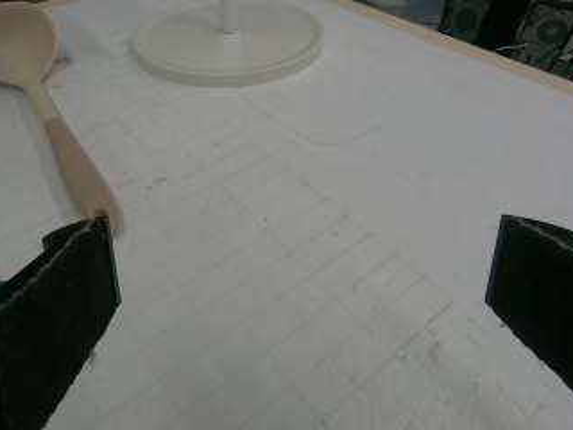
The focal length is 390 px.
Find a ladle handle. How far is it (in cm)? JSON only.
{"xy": [86, 185], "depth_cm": 24.9}
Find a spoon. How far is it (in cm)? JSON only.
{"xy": [2, 31], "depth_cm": 38.1}
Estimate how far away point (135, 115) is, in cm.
33.3
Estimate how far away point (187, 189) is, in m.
0.268
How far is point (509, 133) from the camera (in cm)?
30.3
